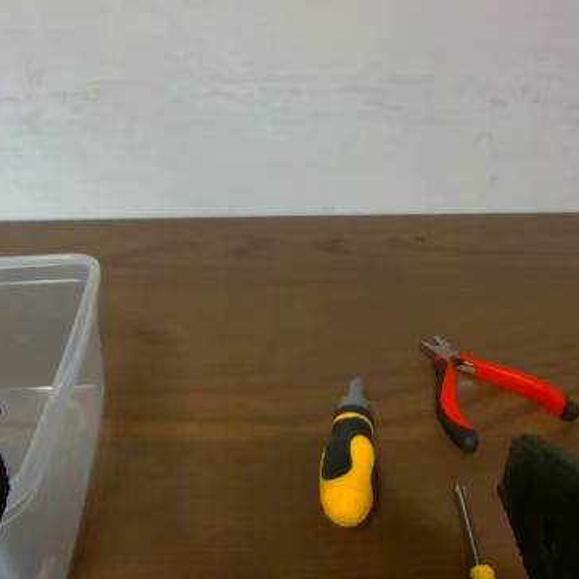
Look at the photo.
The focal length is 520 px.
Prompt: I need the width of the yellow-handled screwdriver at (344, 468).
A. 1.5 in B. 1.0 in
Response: B.

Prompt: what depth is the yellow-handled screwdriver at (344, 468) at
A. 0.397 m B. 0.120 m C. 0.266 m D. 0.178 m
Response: C.

